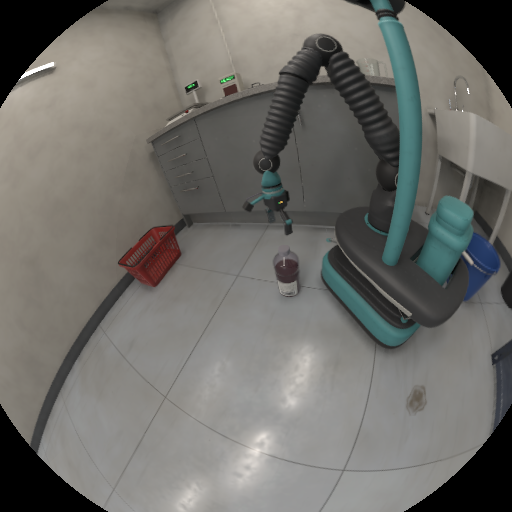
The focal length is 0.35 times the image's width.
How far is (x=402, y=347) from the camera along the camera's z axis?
1.489 feet

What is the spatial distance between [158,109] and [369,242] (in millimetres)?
1865

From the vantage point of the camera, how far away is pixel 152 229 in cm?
123.9

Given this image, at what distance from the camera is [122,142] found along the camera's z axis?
881 millimetres

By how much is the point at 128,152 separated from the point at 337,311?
5.574ft

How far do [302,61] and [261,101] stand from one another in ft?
1.831

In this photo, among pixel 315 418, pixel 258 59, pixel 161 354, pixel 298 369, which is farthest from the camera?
pixel 258 59

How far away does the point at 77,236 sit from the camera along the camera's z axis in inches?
28.95

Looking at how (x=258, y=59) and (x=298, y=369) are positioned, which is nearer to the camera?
(x=298, y=369)

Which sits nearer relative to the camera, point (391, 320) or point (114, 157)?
point (391, 320)

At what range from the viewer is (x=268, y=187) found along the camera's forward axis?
1.609 feet

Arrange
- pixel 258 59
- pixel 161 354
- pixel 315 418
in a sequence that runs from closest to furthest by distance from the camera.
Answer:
pixel 315 418 < pixel 161 354 < pixel 258 59

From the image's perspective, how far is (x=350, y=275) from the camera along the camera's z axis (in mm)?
586

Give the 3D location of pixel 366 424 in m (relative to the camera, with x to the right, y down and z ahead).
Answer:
(0.355, 0.541, 0.304)

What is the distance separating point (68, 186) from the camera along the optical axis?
0.608m

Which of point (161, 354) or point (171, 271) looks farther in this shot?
point (171, 271)

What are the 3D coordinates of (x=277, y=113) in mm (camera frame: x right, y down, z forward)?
(52, -347, 335)

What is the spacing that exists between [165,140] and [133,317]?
1250mm

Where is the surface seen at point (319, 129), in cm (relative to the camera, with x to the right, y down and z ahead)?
(30.9, -61.5, 67.6)

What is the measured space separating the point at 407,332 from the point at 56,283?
175.7cm

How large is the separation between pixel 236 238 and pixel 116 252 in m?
0.922

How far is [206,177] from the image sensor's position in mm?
1132

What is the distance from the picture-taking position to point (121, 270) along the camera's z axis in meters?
1.080
